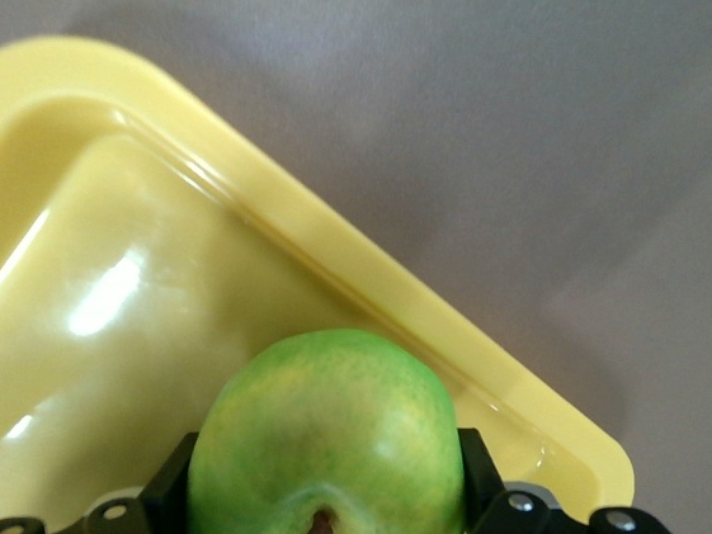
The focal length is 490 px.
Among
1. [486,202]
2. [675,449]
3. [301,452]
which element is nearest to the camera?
[301,452]

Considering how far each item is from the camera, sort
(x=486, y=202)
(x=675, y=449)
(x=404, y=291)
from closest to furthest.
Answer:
1. (x=404, y=291)
2. (x=486, y=202)
3. (x=675, y=449)

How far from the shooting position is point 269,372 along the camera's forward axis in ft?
0.408

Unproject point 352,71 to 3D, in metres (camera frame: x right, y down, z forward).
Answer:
(-0.001, -0.061, 0.154)

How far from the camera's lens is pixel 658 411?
214mm

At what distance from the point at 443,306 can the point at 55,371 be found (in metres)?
0.135

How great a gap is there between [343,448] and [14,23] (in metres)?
0.147

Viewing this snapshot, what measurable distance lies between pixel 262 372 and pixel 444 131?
0.097 metres

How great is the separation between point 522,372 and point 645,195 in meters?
0.083

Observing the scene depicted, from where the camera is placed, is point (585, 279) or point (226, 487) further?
point (585, 279)

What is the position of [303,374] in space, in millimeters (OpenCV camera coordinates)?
(-13, 27, 121)

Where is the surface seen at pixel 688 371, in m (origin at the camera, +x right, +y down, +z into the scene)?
(0.144, 0.045, 0.208)

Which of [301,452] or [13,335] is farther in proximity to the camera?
[13,335]

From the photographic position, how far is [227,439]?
11.7 centimetres

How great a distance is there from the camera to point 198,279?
0.543 feet

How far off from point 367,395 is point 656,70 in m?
0.148

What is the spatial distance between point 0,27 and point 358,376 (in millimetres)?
140

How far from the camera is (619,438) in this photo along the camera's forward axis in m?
0.216

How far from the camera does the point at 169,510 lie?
0.120 meters

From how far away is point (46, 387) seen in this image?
0.567 ft

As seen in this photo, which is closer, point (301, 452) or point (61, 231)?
point (301, 452)

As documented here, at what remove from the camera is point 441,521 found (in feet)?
0.378

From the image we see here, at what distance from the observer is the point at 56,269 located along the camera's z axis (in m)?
0.159
